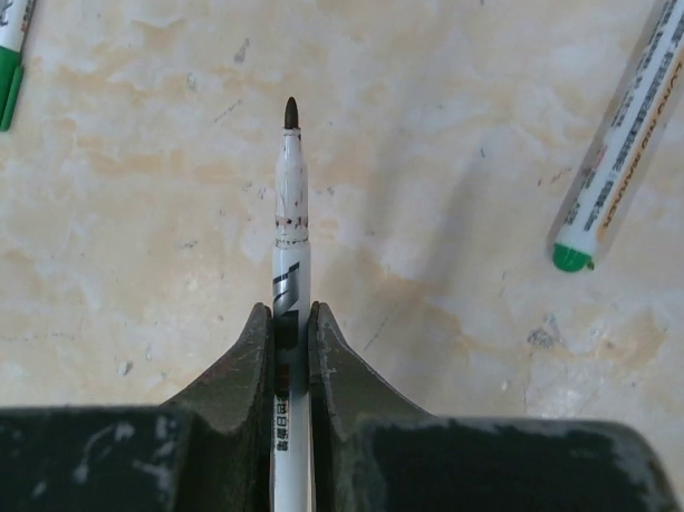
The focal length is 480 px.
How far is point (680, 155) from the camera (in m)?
0.147
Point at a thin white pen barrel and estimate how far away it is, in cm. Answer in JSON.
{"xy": [656, 74], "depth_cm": 14.2}
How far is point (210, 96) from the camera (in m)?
0.199
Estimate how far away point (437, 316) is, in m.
0.171
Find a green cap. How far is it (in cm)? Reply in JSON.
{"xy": [6, 71], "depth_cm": 22.7}
